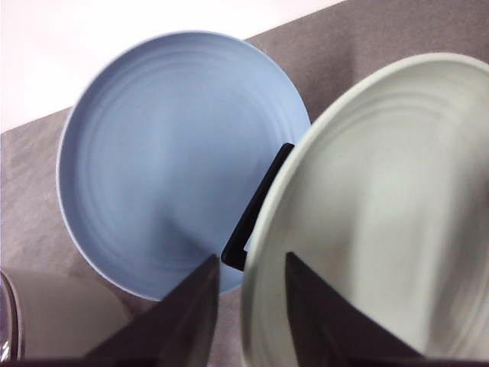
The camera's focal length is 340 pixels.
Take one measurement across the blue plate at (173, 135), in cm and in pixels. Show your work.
True size ≈ 18.6 cm
Edges: (89, 262), (243, 42)
Size in pixels = sqrt((243 - 89)^2 + (262 - 42)^2) = 269 px
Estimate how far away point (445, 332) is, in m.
0.185
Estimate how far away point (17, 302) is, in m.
0.262
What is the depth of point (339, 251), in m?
0.152
